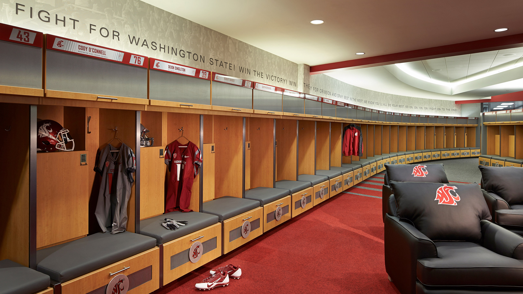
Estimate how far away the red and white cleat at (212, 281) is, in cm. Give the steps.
Endpoints: (195, 285), (228, 277)
Physical size ≈ 29.6 cm
Apparent size = √((228 − 195)² + (285 − 277)²) = 34 px
Focal length ≈ 290 px
Depth = focal length × physical size / apparent size = 290 × 29.6 / 34 = 252.5 cm
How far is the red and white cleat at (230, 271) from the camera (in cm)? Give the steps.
Endpoints: (210, 270), (241, 275)
Physical size ≈ 28.3 cm
Apparent size = √((241 − 210)² + (275 − 270)²) = 31 px
Depth = focal length × physical size / apparent size = 290 × 28.3 / 31 = 264.7 cm
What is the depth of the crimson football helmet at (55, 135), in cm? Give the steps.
Endpoints: (37, 143), (74, 143)
Physical size ≈ 27.7 cm
Apparent size = 74 − 37 = 37 px
Depth = focal length × physical size / apparent size = 290 × 27.7 / 37 = 217.1 cm
